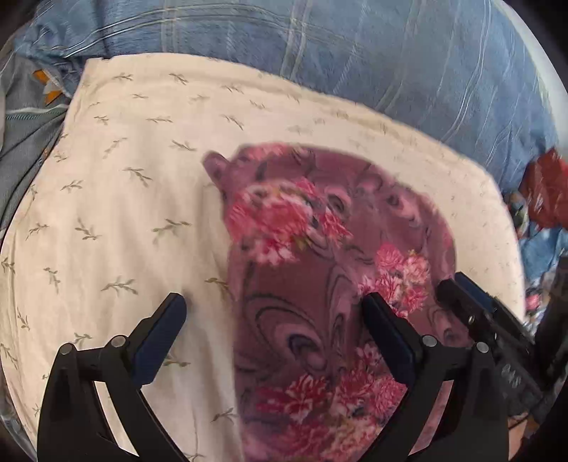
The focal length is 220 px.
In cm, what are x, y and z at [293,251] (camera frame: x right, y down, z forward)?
(0.8, 0.7, 9.5)

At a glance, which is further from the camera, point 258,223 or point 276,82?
point 276,82

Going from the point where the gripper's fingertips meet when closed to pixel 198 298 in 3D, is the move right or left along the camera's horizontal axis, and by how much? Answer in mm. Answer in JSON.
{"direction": "left", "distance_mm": 43}

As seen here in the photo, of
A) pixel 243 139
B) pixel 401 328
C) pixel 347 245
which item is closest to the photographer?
pixel 401 328

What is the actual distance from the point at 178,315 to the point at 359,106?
0.31 meters

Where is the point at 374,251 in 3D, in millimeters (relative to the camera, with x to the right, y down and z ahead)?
(57, 9, 117)

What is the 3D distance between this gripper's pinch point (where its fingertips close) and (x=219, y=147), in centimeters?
11.8

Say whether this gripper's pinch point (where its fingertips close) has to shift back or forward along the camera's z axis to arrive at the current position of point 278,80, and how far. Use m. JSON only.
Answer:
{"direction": "forward", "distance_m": 0.087}

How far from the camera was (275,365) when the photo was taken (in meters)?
0.08

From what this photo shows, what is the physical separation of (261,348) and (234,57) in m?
0.27

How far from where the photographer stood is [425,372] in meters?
0.05

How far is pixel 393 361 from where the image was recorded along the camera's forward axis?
0.229 ft

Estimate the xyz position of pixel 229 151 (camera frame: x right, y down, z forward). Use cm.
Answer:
(-3.6, -6.7, 16.5)

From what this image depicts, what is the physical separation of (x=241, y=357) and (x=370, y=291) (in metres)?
0.07

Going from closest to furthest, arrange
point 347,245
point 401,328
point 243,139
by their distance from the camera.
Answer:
point 401,328 < point 347,245 < point 243,139

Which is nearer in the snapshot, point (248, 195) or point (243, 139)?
point (248, 195)

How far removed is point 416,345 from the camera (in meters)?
0.06

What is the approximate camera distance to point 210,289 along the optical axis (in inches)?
4.65

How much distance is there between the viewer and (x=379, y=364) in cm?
9.2

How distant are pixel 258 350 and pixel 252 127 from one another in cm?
18.0

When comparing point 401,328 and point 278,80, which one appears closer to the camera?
point 401,328

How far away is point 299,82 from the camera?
0.22 meters

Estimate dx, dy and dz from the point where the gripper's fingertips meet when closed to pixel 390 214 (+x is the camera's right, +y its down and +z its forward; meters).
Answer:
(0.078, -0.048, 0.002)

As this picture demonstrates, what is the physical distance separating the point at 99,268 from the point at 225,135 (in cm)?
14.1

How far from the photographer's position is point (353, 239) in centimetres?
11.3

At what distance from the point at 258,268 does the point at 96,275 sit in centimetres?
9.3

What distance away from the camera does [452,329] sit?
108mm
